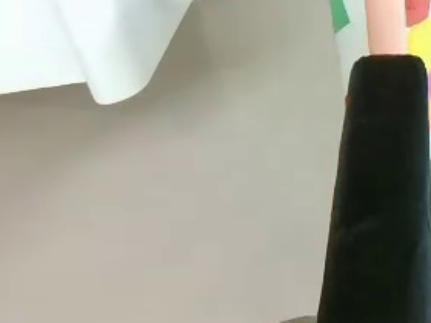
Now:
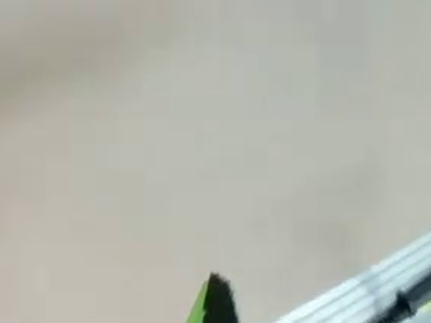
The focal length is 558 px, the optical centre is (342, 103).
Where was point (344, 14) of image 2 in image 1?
[227, 106]
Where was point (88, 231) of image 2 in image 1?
out of view
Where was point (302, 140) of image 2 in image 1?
[214, 231]
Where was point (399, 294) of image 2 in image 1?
out of view
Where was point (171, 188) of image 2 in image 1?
[92, 296]
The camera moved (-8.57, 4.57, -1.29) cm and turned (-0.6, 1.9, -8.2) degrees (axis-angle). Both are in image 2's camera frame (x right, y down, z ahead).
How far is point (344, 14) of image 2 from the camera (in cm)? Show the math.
Match in image 1: (227, 106)
Lens distortion: small
Without the rotation = (227, 106) rotated by (0.6, -1.9, 8.2) degrees = (209, 82)
Shift in x = 209 - 344 = -135 px
Pixels from centre = 209 - 342 = -133 px
Depth = (focal length · move right - pixels from centre · move ahead) / shift = (558 · (-8.57) - (-133) · (-1.29)) / (-135) = (-4782.06 - 171.57) / (-135) = -4953.63 / (-135) = 36.7 cm
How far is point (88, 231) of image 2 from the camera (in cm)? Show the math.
Match in image 1: out of view, so can't triangulate
Depth ≈ 31.5 cm
